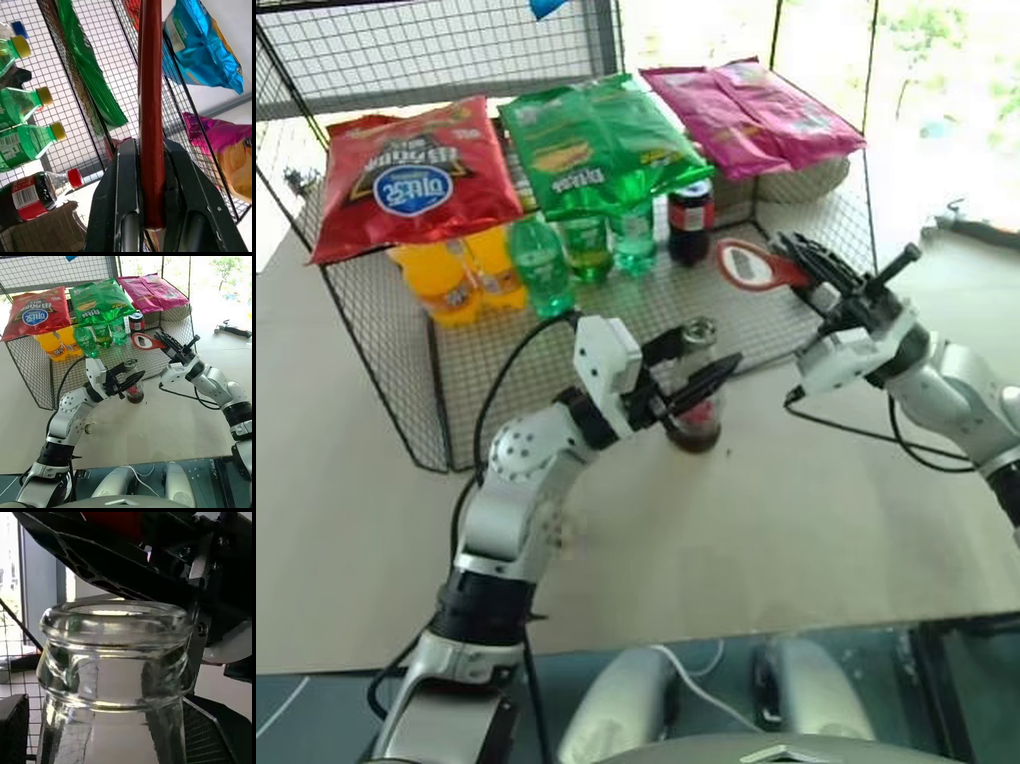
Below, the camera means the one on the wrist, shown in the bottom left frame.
> Range to point 171,763?
approx. 7.7 centimeters
> How much distance separates the camera from point 152,684?
approx. 7.7 centimeters
> 20 centimeters — is point 70,712 closer than that to the camera? True or false?
true
> Point 152,684 and point 143,699: distance?
approx. 0.4 centimeters
> Along the viewing direction, how far away is point 143,699?
approx. 7.6 centimeters
